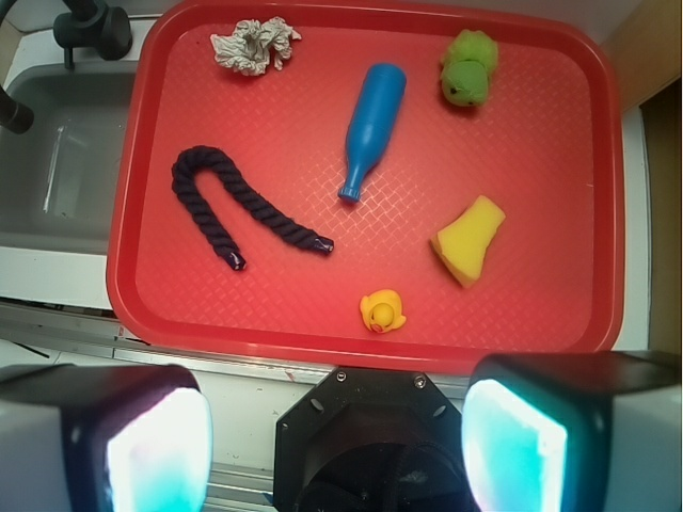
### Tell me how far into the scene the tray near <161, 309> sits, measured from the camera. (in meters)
0.286 metres.

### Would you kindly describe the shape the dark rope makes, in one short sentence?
The dark rope is bent into an upside-down U or V shape.

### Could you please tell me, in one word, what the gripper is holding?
Nothing

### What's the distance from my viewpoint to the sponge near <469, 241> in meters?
0.260 metres.

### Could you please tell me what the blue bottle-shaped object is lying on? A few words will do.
On the red tray

